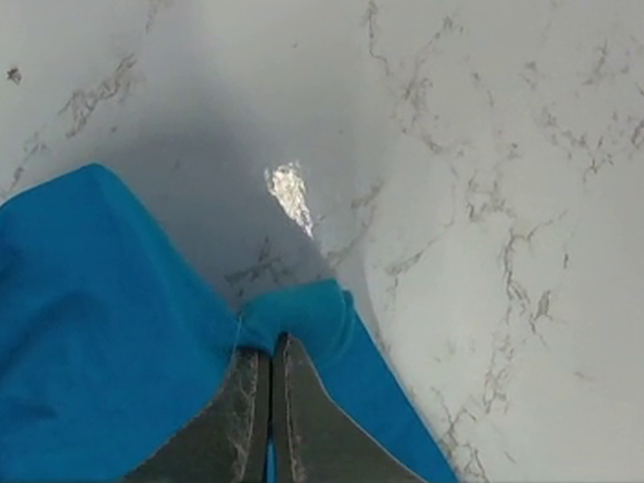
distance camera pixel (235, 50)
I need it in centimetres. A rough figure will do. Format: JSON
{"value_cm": 28}

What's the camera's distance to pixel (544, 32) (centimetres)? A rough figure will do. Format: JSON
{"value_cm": 30}

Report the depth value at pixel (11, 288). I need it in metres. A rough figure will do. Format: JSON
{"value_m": 0.28}

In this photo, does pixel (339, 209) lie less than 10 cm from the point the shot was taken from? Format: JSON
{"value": false}

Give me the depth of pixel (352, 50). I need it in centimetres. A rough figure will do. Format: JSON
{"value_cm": 29}

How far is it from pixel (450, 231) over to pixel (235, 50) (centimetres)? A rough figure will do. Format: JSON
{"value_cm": 12}

